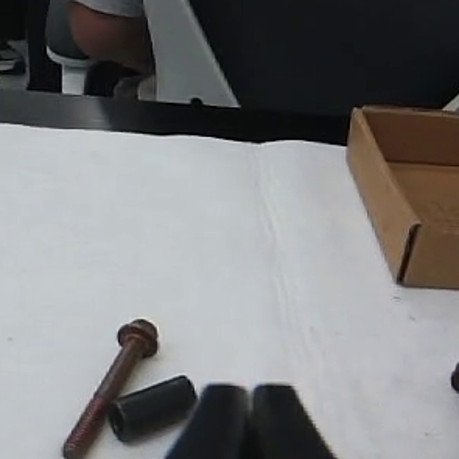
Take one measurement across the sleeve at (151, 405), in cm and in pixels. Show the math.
Real span ~ 1.8 cm
Opposite edges: (146, 388), (160, 429)
Span in pixels = sqrt((160 - 146)**2 + (429 - 388)**2) = 43 px
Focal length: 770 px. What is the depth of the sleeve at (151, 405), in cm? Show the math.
Depth = focal length * real span / span in pixels = 770 * 1.8 / 43 = 32.2 cm
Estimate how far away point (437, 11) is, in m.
0.71
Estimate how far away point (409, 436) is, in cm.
33.5
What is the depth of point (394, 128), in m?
0.54
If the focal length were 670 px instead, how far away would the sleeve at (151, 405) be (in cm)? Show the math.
Depth = focal length * real span / span in pixels = 670 * 1.8 / 43 = 28.0 cm
